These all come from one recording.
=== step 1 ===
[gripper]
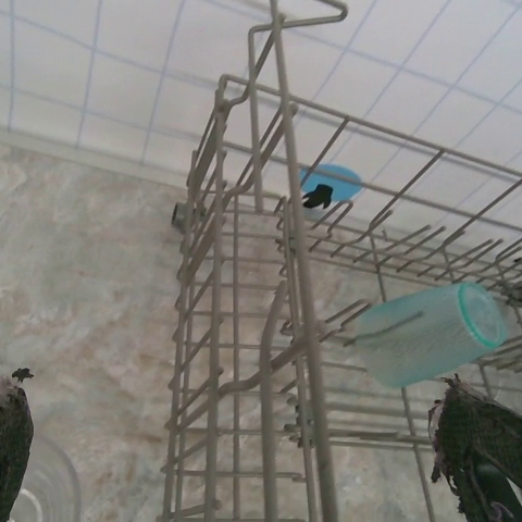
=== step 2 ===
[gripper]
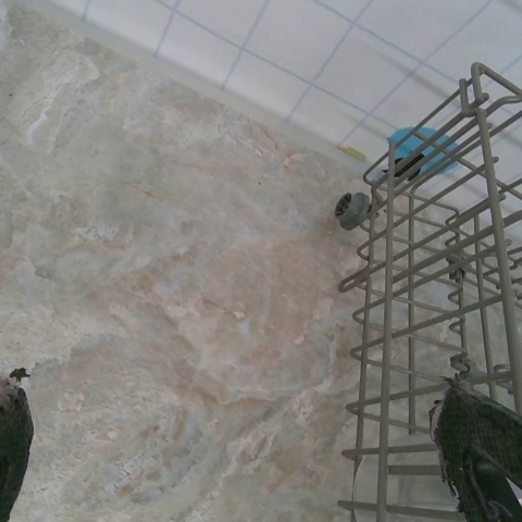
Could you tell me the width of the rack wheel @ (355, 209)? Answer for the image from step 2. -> Best guess: 3.4 centimeters.
